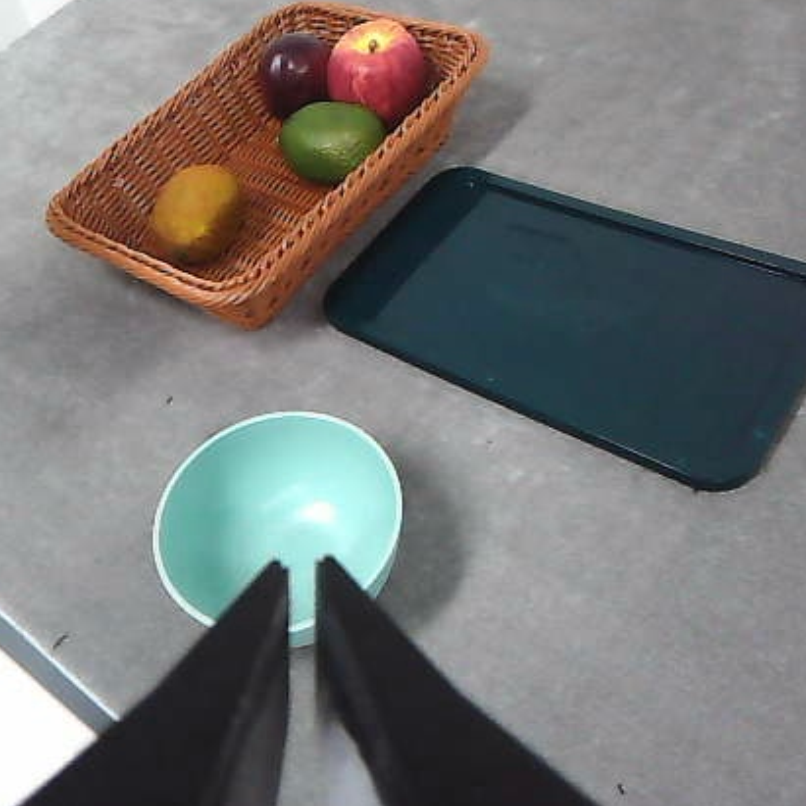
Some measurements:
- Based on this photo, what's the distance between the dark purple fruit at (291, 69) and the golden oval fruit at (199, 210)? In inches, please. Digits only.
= 5.5
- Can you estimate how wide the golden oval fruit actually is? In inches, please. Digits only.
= 2.4
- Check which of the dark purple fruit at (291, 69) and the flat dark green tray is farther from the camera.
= dark purple fruit
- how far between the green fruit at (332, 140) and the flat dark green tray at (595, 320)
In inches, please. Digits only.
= 8.2
